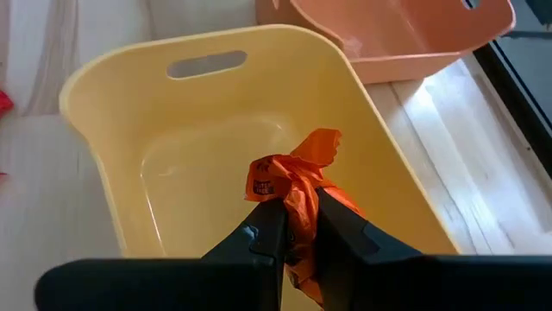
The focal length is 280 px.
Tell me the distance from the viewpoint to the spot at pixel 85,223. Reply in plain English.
The spot at pixel 85,223 is at a depth of 16.8 centimetres.

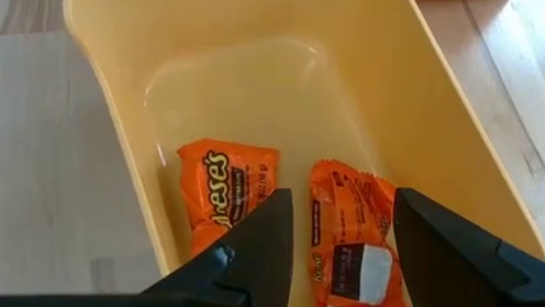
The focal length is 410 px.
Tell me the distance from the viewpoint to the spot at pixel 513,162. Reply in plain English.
The spot at pixel 513,162 is at a depth of 25.7 centimetres.

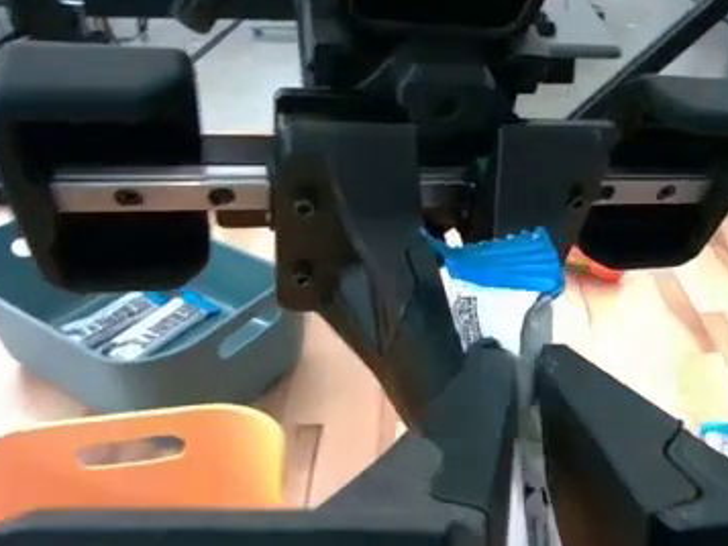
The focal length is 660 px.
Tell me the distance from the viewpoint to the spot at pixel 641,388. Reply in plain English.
The spot at pixel 641,388 is at a depth of 40.8 centimetres.

